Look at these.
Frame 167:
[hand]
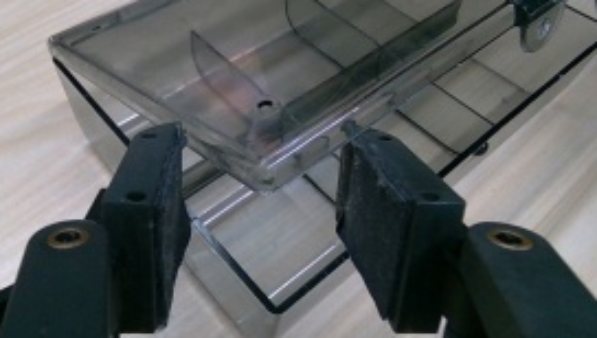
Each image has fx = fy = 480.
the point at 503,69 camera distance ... 244mm.
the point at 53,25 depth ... 240mm.
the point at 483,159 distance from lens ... 217mm.
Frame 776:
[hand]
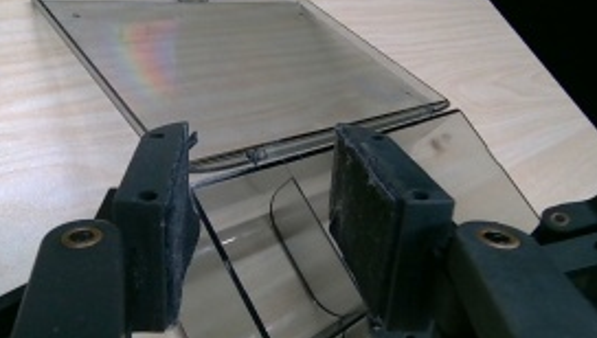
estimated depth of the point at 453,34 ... 452mm.
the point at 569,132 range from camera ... 484mm.
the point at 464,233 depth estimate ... 79mm.
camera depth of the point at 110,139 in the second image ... 186mm.
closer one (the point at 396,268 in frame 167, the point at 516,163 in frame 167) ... The point at 396,268 in frame 167.
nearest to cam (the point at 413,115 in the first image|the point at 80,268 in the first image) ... The point at 80,268 in the first image.
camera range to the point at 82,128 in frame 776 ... 181mm.
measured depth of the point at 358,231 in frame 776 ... 98mm.
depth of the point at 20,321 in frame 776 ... 54mm.
